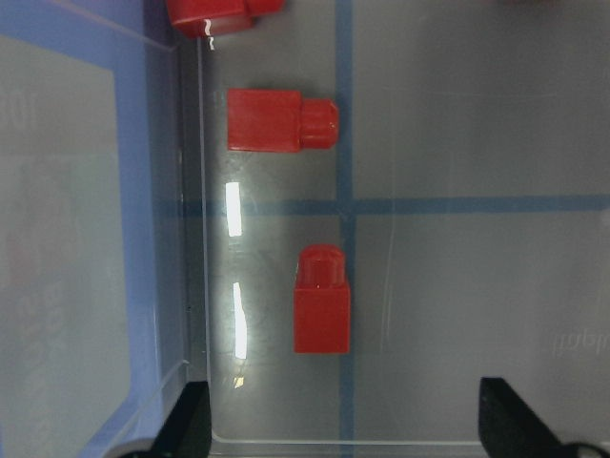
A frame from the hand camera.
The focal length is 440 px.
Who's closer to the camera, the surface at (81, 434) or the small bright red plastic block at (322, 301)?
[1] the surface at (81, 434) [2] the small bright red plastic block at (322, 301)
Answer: 1
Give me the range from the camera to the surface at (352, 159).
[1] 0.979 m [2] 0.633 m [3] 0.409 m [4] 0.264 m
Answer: 4
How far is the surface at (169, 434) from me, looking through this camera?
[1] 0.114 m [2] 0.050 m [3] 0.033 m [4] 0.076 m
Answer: 1
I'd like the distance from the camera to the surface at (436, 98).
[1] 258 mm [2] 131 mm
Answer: 1
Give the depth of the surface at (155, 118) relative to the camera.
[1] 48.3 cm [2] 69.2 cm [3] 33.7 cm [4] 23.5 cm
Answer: 4
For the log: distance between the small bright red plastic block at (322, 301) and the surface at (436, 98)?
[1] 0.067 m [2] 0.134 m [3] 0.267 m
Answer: 2
